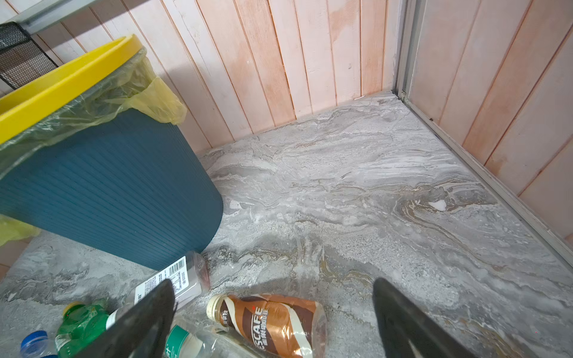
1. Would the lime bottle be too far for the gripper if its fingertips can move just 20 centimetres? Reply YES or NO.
YES.
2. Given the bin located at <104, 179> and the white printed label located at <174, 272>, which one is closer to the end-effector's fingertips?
The bin.
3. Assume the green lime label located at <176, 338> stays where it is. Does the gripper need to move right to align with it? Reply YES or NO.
NO.
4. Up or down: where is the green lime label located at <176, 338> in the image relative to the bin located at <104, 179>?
Down.
